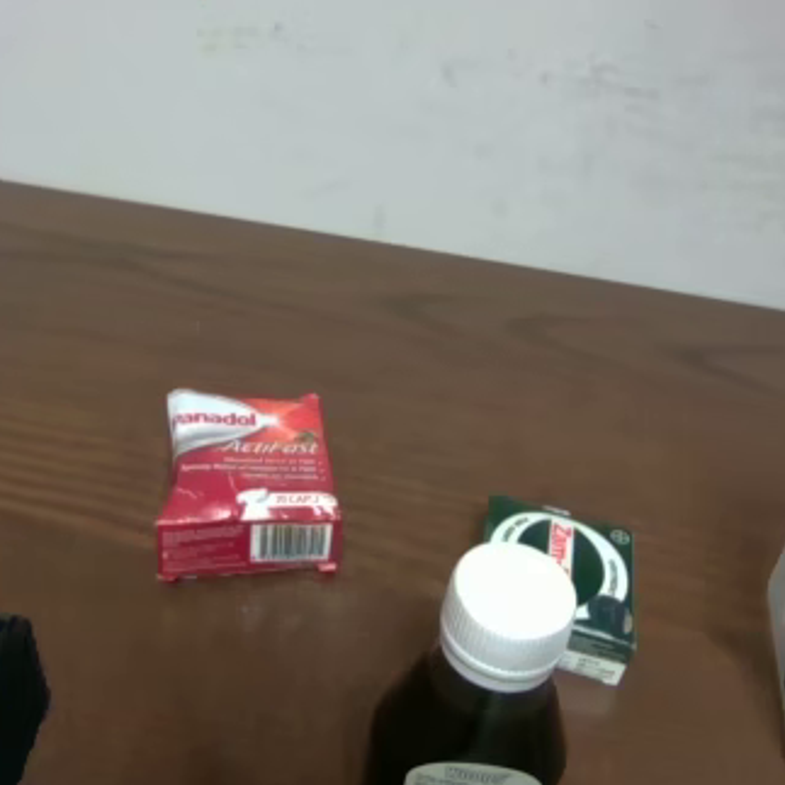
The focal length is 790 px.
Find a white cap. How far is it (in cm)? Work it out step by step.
Pixel: (506, 613)
Edge pixels: (489, 688), (524, 547)
Size in the image = sqrt((524 - 489)^2 + (688 - 547)^2) = 145 px
True size ≈ 3.3 cm
Depth = focal length * true size / size in the image = 790 * 3.3 / 145 = 18.0 cm
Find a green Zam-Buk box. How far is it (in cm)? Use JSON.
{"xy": [589, 548], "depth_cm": 31.7}
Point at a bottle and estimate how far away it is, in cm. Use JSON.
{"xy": [465, 730], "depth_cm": 18.6}
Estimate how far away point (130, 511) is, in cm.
34.0
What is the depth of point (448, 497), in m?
0.38
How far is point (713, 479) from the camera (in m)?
0.42
